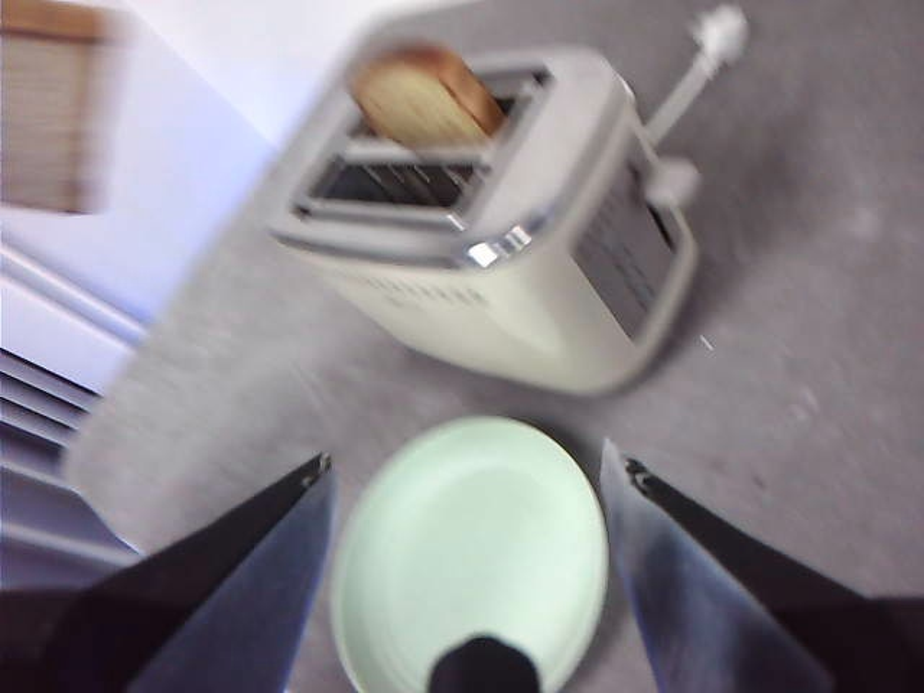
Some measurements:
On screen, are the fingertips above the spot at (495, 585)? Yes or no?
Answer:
Yes.
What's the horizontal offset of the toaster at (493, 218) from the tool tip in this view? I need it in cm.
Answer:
1.1 cm to the right, approximately.
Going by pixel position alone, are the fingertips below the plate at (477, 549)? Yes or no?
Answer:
No.
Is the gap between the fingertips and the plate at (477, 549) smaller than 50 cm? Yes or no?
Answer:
Yes
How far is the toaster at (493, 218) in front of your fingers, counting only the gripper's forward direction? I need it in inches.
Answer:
The toaster at (493, 218) is 8.6 in ahead.
